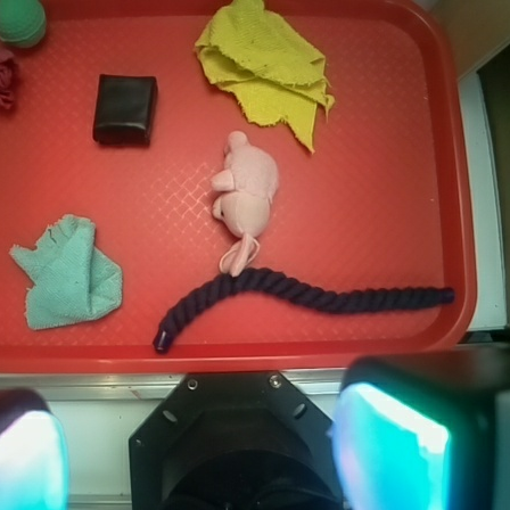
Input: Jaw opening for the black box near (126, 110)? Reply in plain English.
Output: The black box near (126, 110) is approximately 1.6 inches in width.
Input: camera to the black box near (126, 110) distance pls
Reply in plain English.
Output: From where the picture was taken, the black box near (126, 110) is about 10.2 inches away.
